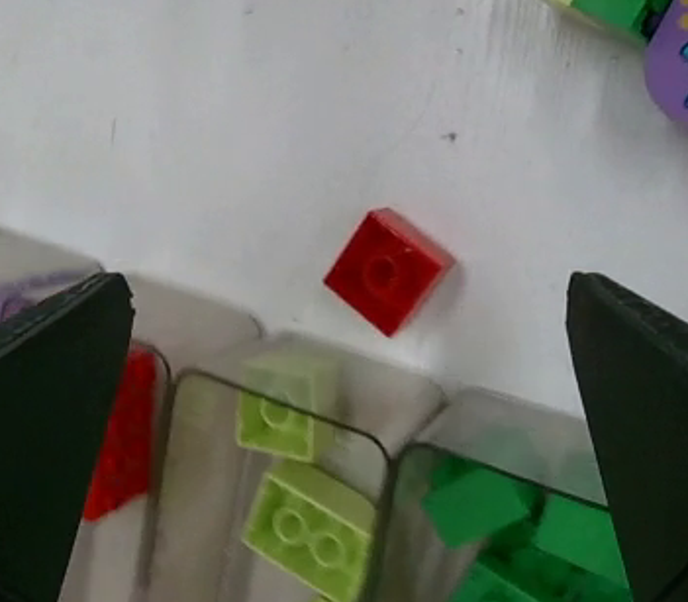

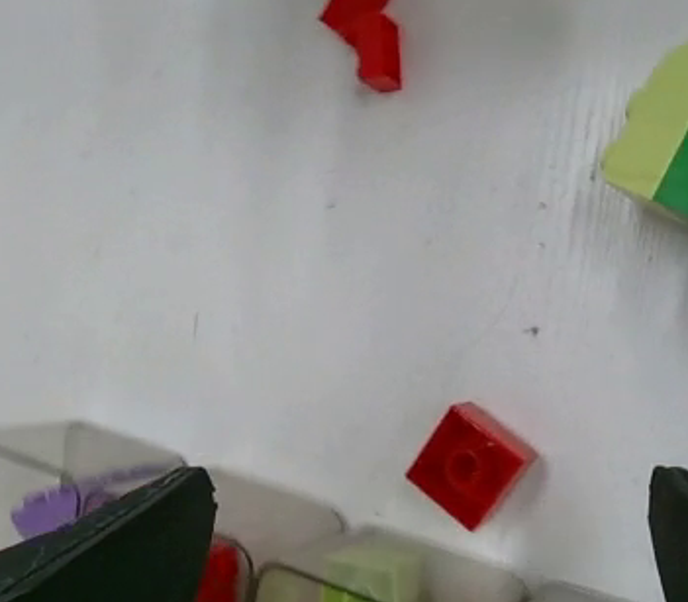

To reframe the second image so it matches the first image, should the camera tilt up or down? down
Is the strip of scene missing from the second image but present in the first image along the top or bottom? bottom
